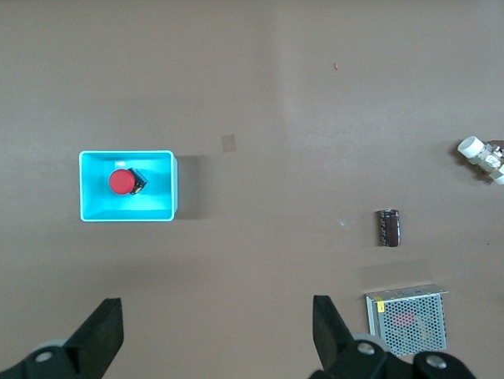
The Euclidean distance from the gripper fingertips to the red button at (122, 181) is 14.2 inches.
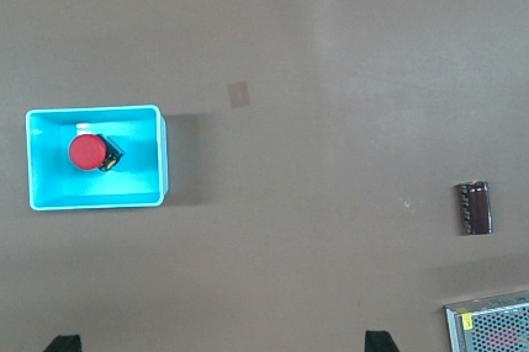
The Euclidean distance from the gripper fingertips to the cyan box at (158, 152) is 14.7 inches.
